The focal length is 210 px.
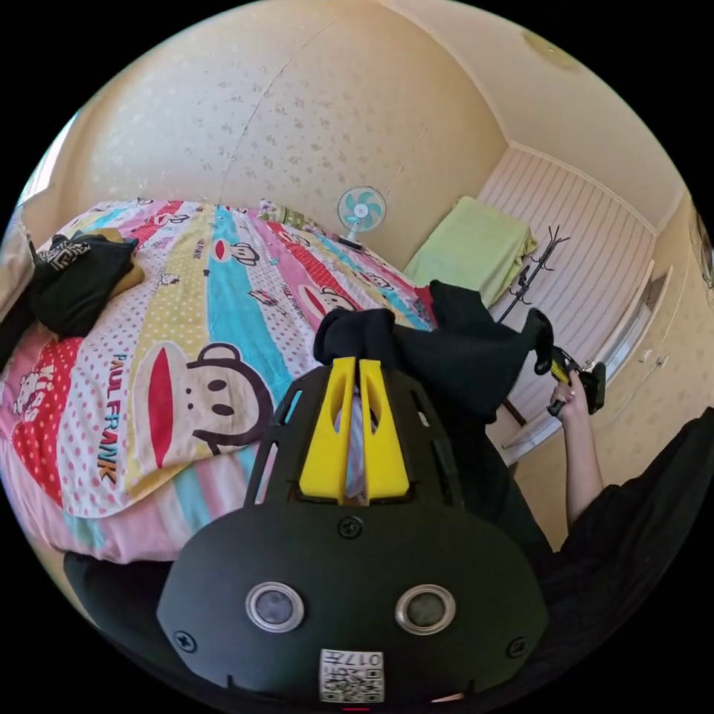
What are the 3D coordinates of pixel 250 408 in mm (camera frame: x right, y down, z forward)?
(-141, 57, 242)

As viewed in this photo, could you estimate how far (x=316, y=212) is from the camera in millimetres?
1450

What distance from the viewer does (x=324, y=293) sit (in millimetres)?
633

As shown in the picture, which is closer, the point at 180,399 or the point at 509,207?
the point at 180,399

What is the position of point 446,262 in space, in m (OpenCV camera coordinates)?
(0.951, -1.121, 2.074)

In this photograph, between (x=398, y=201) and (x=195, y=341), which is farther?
(x=398, y=201)

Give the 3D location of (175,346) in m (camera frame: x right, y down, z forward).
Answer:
(-0.275, -0.026, 0.239)

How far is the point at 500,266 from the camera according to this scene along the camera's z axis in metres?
1.738

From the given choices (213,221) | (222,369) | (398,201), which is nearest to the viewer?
(222,369)

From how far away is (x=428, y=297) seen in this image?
3.043ft

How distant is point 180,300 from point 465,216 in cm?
276.5

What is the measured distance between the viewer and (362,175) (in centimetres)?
137.3

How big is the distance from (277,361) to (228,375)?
0.287ft

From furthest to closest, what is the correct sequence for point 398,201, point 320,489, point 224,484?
1. point 398,201
2. point 224,484
3. point 320,489

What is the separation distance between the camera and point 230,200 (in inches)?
40.75

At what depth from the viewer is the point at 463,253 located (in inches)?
76.41

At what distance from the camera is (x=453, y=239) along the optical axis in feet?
6.594

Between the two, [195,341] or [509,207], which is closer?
[195,341]

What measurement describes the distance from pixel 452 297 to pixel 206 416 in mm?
876

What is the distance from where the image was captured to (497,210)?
5.575 feet

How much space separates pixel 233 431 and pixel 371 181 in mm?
2112

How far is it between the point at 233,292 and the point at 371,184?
1.818m

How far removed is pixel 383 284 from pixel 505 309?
1.727m
